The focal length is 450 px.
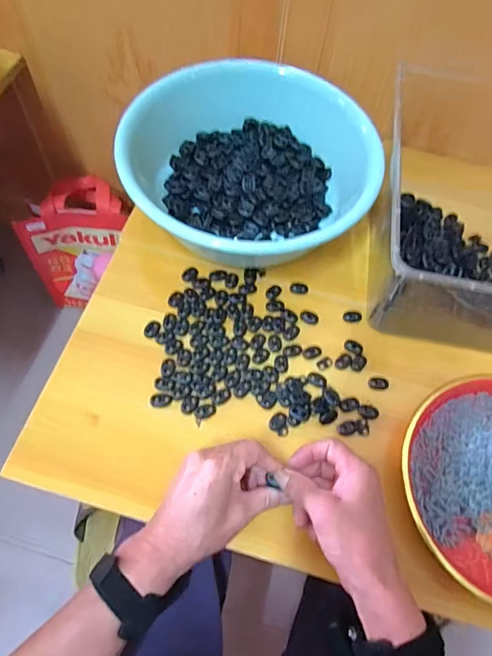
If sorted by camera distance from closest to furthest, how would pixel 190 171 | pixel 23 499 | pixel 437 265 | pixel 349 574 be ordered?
1. pixel 349 574
2. pixel 437 265
3. pixel 190 171
4. pixel 23 499

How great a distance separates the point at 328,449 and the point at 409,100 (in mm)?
467

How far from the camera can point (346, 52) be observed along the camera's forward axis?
569 millimetres

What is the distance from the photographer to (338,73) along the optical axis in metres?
0.591

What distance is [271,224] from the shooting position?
1.852ft

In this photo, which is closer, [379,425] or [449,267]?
[379,425]

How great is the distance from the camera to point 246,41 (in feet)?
1.915

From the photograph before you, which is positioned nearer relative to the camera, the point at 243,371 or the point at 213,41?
the point at 243,371

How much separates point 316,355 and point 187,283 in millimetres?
171

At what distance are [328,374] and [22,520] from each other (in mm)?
691

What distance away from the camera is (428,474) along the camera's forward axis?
17.38 inches

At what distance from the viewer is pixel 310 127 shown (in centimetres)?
59.0

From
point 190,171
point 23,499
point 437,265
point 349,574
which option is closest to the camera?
point 349,574

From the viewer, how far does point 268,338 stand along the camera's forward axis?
50.6 centimetres

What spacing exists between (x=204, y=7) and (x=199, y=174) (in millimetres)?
201

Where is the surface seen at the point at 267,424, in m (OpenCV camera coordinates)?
(0.022, 0.100, 0.463)

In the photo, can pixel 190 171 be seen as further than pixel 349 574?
Yes

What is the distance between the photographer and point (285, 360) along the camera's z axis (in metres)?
0.496

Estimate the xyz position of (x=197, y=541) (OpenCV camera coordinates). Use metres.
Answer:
(-0.040, 0.174, 0.359)

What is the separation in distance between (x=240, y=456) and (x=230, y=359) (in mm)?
134

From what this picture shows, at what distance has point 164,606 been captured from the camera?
0.401m

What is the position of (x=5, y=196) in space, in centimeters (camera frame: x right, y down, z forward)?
(-63.0, -34.3, 118.2)

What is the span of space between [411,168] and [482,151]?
95mm
